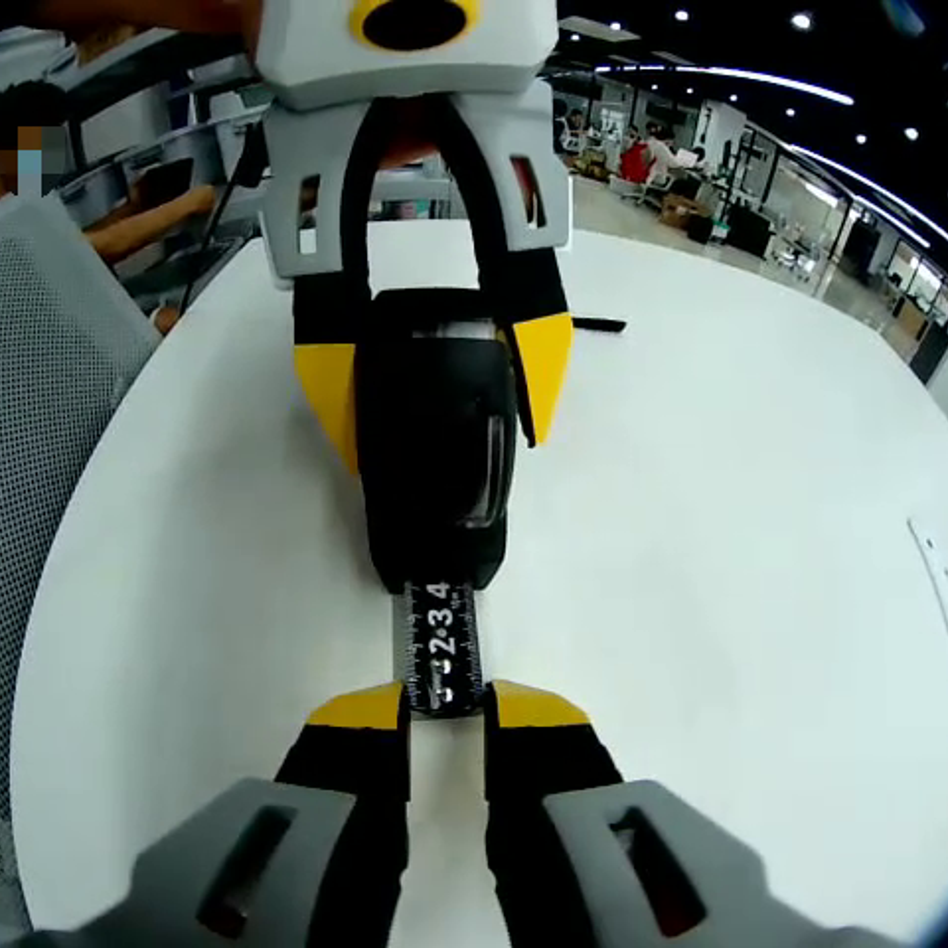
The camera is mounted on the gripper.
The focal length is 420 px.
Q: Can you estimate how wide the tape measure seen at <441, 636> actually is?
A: 2.2 centimeters
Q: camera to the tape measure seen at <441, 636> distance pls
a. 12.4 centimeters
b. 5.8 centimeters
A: a
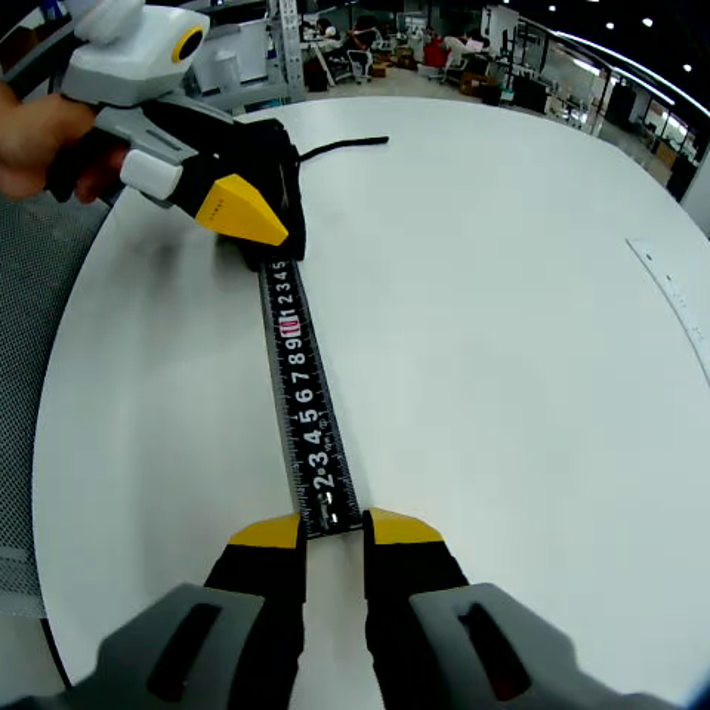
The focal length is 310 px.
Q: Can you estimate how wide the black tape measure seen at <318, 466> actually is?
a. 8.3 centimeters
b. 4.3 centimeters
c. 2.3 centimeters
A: c
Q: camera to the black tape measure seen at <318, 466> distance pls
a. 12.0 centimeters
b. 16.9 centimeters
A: a
